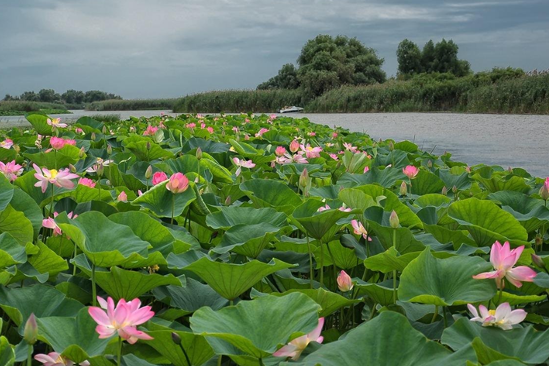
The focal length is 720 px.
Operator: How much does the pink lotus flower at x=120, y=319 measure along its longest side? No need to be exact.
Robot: 0.2 meters
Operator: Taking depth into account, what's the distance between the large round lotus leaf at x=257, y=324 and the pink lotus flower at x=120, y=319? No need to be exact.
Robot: 0.5 meters
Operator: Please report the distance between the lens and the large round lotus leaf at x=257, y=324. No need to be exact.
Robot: 2.4 meters
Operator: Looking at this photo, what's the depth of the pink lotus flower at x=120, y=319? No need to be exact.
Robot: 2.4 meters
